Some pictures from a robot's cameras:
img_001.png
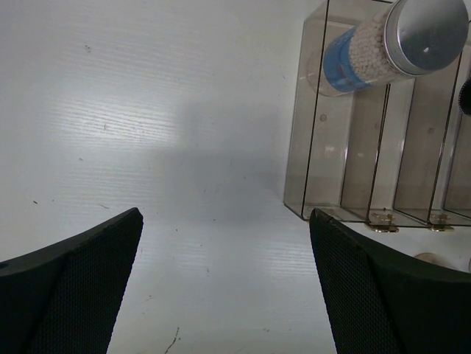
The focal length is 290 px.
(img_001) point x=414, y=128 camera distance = 37.6 centimetres.
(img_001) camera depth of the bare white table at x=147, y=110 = 31.7 centimetres.
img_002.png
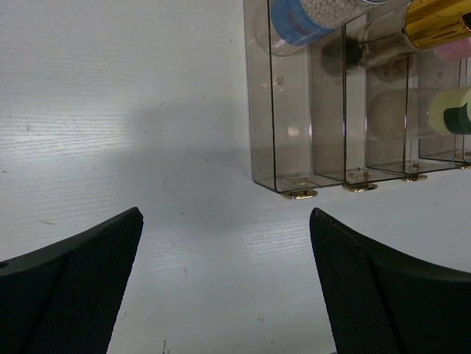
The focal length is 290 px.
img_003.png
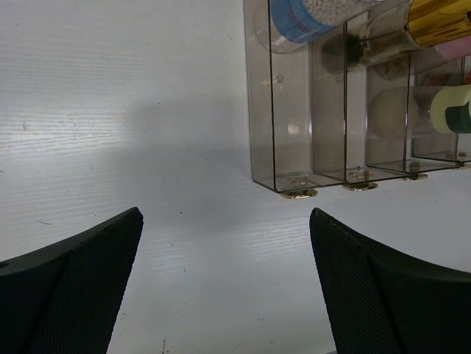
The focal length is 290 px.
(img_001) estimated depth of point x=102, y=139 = 31.4 centimetres.
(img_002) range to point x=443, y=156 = 40.9 centimetres.
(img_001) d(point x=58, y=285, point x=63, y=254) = 1.0 centimetres.
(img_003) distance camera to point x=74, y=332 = 8.8 centimetres.
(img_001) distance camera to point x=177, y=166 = 33.3 centimetres.
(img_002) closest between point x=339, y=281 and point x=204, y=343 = Point x=339, y=281.
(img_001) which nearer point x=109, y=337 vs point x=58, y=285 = Point x=58, y=285.
